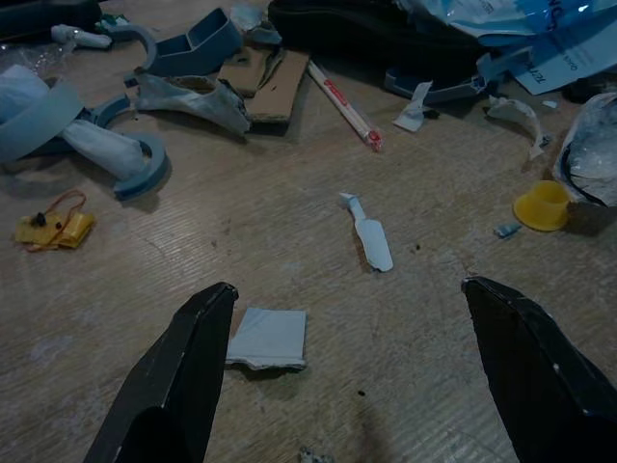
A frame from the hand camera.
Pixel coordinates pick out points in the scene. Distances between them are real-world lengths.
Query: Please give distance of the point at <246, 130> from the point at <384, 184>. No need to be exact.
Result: 11cm
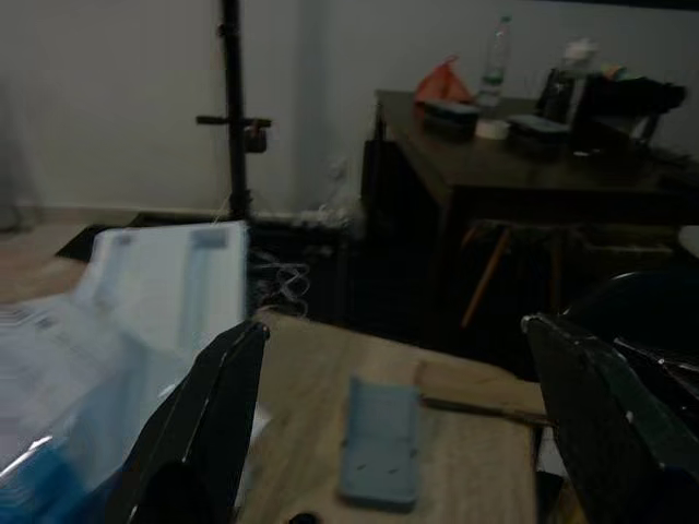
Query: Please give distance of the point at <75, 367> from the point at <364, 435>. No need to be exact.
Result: 16cm
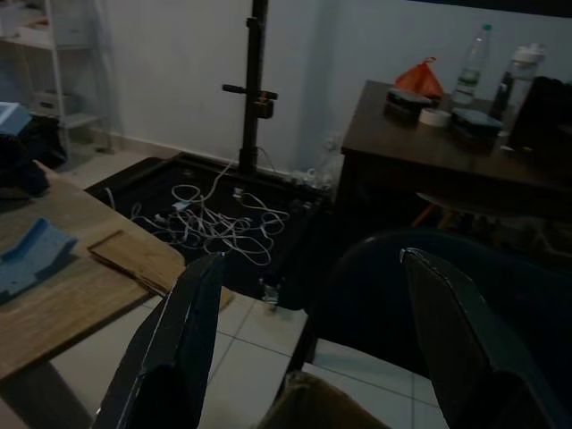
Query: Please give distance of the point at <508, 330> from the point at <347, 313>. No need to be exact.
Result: 41cm
